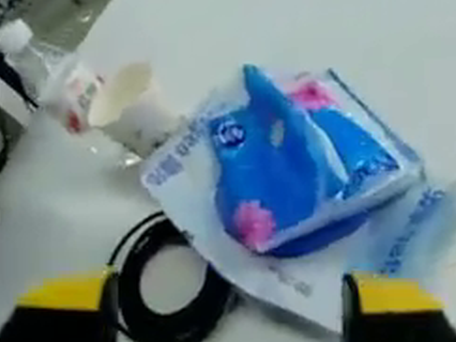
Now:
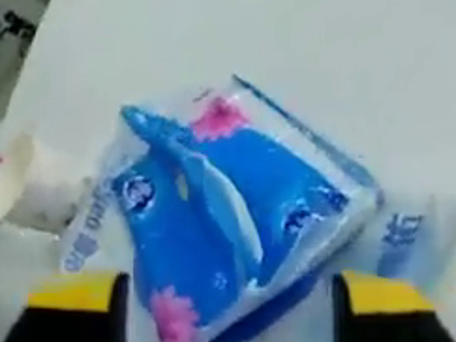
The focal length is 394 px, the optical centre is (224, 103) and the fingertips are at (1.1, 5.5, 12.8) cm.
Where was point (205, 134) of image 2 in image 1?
[298, 103]
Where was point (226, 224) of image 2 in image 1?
[318, 160]
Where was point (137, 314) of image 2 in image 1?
[212, 224]
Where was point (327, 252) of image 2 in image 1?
[380, 198]
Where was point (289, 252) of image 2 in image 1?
[356, 191]
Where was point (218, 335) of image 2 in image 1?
[288, 240]
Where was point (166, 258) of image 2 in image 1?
[251, 183]
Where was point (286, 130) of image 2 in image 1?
[362, 116]
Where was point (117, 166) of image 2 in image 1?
[215, 110]
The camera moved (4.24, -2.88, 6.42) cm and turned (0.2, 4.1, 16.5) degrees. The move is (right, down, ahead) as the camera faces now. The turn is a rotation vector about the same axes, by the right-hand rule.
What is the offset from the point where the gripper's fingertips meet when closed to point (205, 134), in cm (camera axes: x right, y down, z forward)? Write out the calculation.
Same point in image 1: (298, 103)
Lens distortion: small
With the camera's turn undone = (298, 103) rotated by (-0.2, -4.1, -16.5) degrees = (267, 88)
Disparity in x = 267 - 205 = 62 px
Pixels from centre = 267 - 224 = 43 px
Depth = (focal length * move right - pixels from centre * move ahead) / disparity = (394 * 4.24 - 43 * 6.42) / 62 = (1670.56 - 276.06) / 62 = 1394.5 / 62 = 22.5 cm
Right of the camera = (x - centre x) * depth / focal length = (205 - 224) * 22.5 / 394 = -1.1 cm
Down from the camera = (y - centre y) * depth / focal length = (134 - 103) * 22.5 / 394 = 1.8 cm
From the fingertips = (right, down, depth) - fingertips = (-1.1, 1.8, 22.5) - (1.1, 5.5, 12.8) = (-2.2, -3.7, 9.7) cm
Is that point where the fingertips would close? no
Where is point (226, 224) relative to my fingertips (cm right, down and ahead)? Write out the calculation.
Same point in image 1: (318, 160)
Lens distortion: small
With the camera's turn undone = (318, 160) rotated by (-0.2, -4.1, -16.5) degrees = (301, 136)
Disparity in y = 136 - 224 = -88 px
Pixels from centre = 136 - 103 = 33 px
Depth = (focal length * move down - pixels from centre * move ahead) / disparity = (394 * (-2.88) - 33 * 6.42) / (-88) = (-1134.72 - 211.86) / (-88) = -1346.58 / (-88) = 15.3 cm
Right of the camera = (x - centre x) * depth / focal length = (226 - 224) * 15.3 / 394 = 0.1 cm
Down from the camera = (y - centre y) * depth / focal length = (224 - 103) * 15.3 / 394 = 4.7 cm
From the fingertips = (right, down, depth) - fingertips = (0.1, 4.7, 15.3) - (1.1, 5.5, 12.8) = (-1.0, -0.8, 2.5) cm
Is that point where the fingertips would close? no
